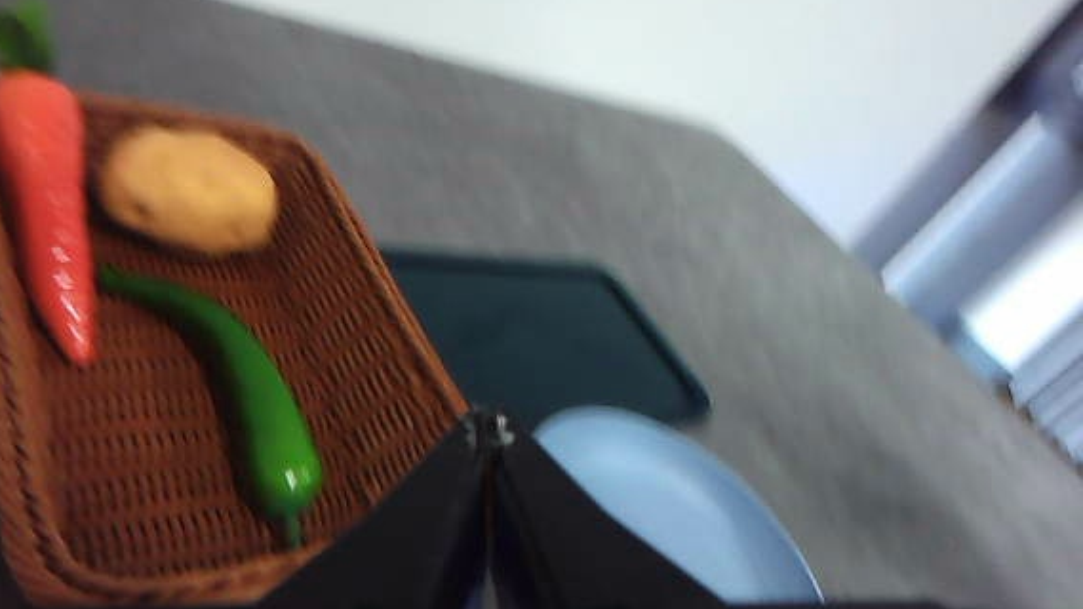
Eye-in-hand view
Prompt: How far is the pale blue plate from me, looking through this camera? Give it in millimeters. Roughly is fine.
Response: 530

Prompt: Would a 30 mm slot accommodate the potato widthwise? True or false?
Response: false

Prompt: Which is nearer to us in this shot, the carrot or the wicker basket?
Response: wicker basket

